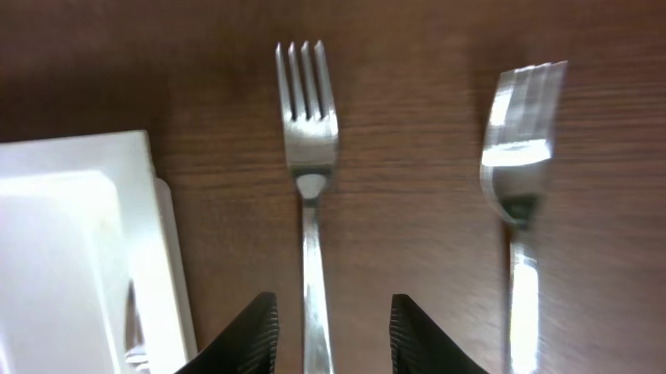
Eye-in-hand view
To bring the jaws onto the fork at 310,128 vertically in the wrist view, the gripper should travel 0.029 m up.
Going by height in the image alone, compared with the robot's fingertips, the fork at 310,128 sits higher.
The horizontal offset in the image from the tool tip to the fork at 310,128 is 0.010 m to the left.
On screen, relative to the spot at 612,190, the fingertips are lower.
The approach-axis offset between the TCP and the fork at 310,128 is 0.087 m.
